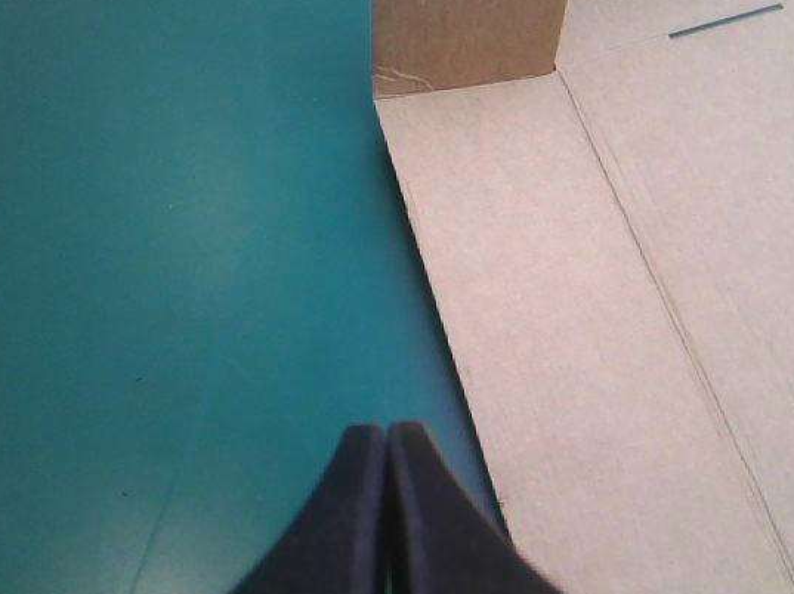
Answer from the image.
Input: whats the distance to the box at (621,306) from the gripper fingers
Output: About 19.9 cm straight-line.
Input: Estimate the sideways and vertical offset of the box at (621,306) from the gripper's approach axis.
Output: The gripper should go 9.7 cm right and 4.0 cm down.
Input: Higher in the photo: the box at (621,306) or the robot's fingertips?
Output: The box at (621,306) is higher in the photo.
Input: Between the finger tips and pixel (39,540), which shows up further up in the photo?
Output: In the photo, the finger tips appear further up.
